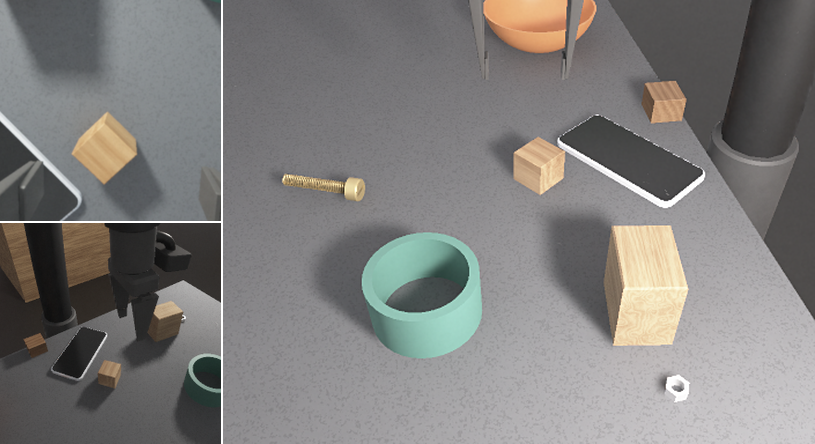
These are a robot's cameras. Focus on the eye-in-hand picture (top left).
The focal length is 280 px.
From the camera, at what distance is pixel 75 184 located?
27.3 centimetres

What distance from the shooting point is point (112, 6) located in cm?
23.0

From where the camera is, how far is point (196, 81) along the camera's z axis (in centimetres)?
24.1

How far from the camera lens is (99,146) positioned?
22.4 centimetres

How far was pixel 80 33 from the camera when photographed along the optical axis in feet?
0.78

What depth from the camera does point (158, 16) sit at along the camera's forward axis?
9.04 inches

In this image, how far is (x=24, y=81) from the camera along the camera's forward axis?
252mm

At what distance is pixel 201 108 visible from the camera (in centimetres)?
24.7

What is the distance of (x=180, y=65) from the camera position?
9.41 inches
